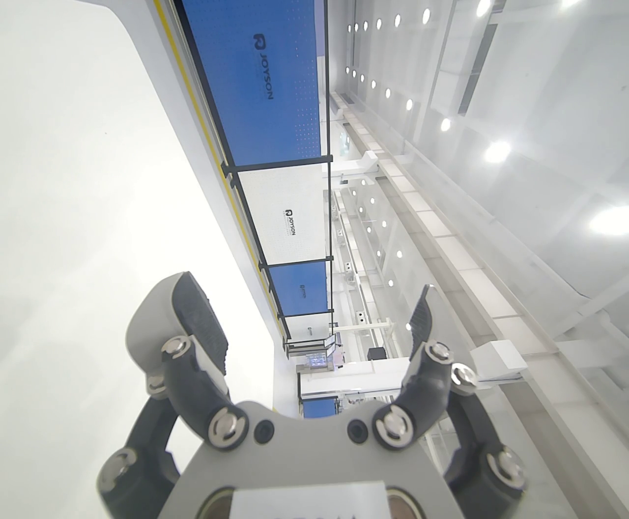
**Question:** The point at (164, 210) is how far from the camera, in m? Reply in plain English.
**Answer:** 0.33 metres or so.

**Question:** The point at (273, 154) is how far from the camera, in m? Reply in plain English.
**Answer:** 2.12 metres or so.

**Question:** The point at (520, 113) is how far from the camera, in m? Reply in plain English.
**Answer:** 2.90 metres or so.

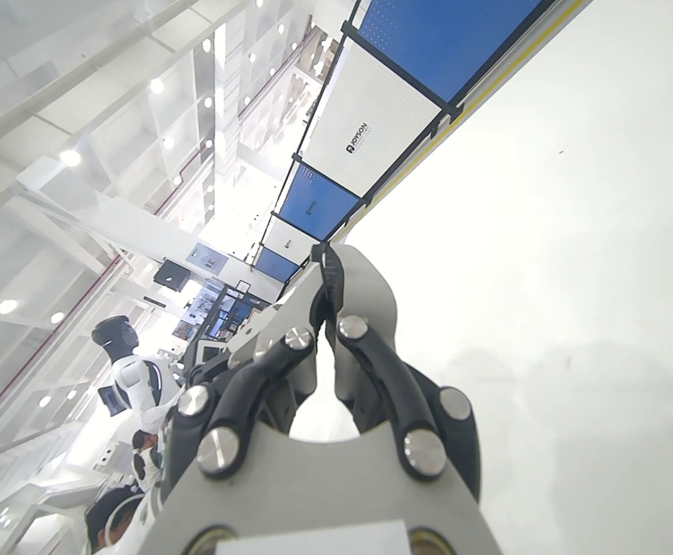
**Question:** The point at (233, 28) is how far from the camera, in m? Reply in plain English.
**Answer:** 5.48 metres or so.

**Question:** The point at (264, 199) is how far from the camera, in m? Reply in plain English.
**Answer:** 6.74 metres or so.

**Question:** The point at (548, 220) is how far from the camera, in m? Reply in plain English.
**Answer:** 0.20 metres or so.

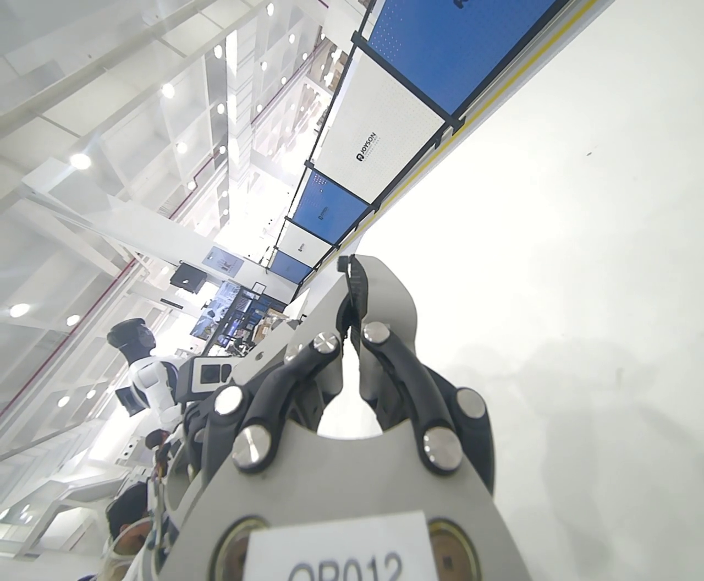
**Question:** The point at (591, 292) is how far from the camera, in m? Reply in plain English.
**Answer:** 0.16 metres or so.

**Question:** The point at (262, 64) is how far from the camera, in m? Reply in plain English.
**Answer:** 5.96 metres or so.

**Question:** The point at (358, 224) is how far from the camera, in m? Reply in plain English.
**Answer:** 3.61 metres or so.

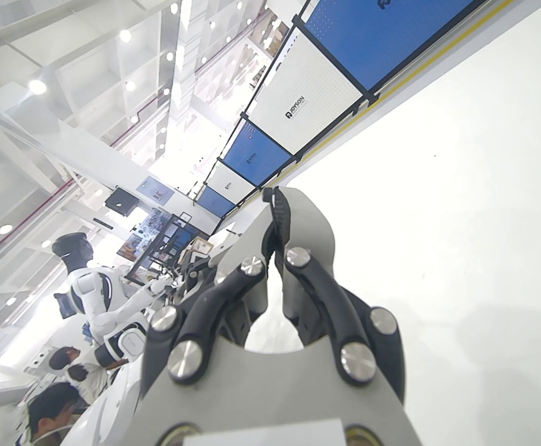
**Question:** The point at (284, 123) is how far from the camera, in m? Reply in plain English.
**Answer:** 2.84 metres or so.

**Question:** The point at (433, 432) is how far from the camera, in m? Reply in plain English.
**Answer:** 0.16 metres or so.

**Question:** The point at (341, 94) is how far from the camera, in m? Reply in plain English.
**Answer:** 2.24 metres or so.

